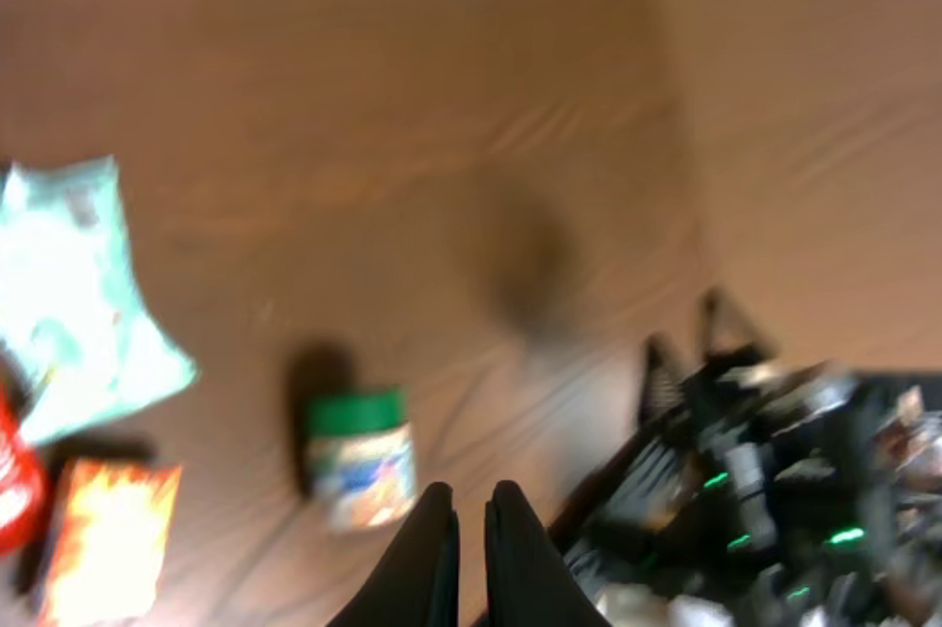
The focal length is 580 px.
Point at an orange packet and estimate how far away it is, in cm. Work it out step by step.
Position in the image: (117, 495)
Endpoints: (58, 539), (163, 555)
Size in the image = √((163 - 58)² + (555 - 539)²) = 106 px
Real size ≈ 5.2 cm
Depth = focal length · real size / size in the image = 580 · 5.2 / 106 = 28.5 cm
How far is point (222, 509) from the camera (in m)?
0.367
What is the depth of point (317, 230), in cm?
43.6
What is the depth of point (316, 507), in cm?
41.5
